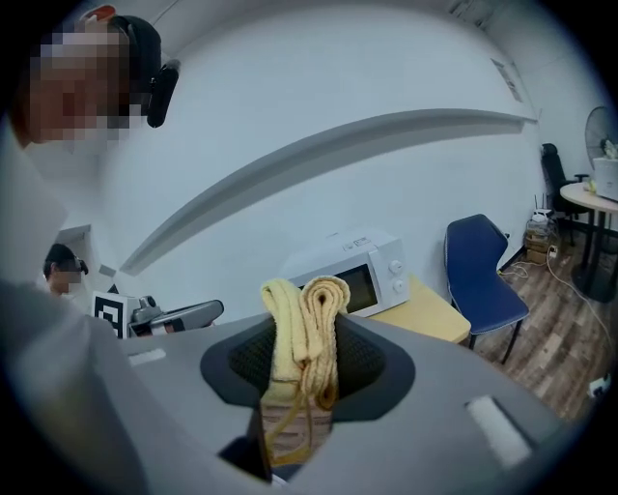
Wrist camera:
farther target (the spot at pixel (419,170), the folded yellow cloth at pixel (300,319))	spot at pixel (419,170)
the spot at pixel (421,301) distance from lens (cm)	42.0
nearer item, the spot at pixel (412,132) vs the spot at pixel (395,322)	spot at pixel (395,322)
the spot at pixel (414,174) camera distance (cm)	73.0
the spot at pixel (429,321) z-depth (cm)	33.8
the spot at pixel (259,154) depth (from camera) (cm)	61.7
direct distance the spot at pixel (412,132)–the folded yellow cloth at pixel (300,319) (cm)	116.7
